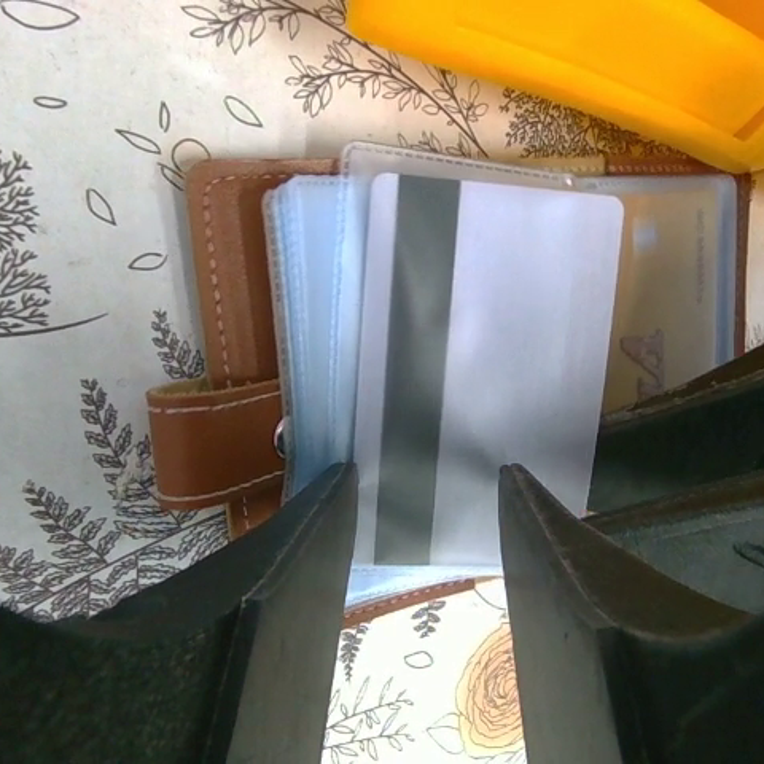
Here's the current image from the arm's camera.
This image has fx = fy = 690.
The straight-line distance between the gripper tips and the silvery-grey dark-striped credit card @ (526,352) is three centimetres.
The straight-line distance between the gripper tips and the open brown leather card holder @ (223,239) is six centimetres.
